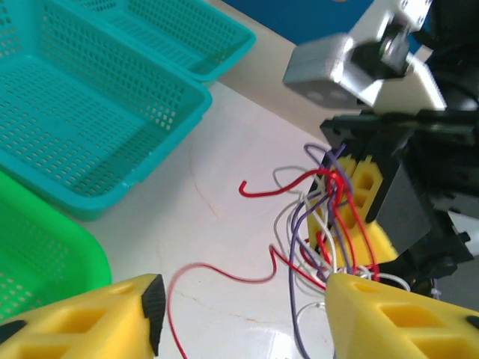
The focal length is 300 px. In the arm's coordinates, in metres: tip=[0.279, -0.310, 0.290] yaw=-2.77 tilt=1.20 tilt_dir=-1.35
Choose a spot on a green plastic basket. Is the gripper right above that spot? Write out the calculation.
Green plastic basket: pixel (52, 261)
Spot straight below the gripper: below the picture
Error right in the picture: about -0.111 m
Error up in the picture: about 0.088 m
Picture right, in the arm's axes = (cos(yaw), sin(yaw)) = (cos(-2.77), sin(-2.77)) = (-0.932, -0.363)
Picture up, in the arm's axes = (-sin(yaw), cos(yaw)) = (0.363, -0.932)
Move = error right * picture right + error up * picture up = -0.111 * (-0.932, -0.363) + 0.088 * (0.363, -0.932) = (0.135, -0.042) m
Target = tip + move = (0.279, -0.310) + (0.135, -0.042) = (0.414, -0.352) m
Length of the move = sqrt(0.135^2 + (-0.042)^2) = 0.141 m
Lined up (within 0.02 m)? 0.141 >= 0.02, so no
